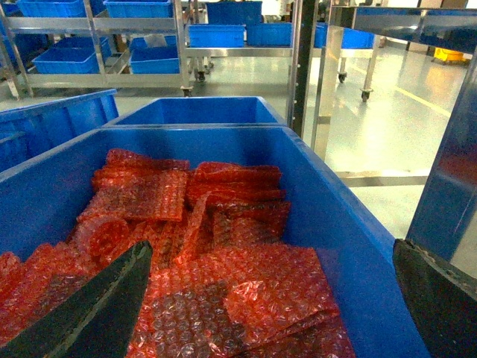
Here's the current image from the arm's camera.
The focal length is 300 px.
Distance of the large blue bin at pixel 47,190 from the gripper fingertips?
A. 17 centimetres
B. 36 centimetres
B.
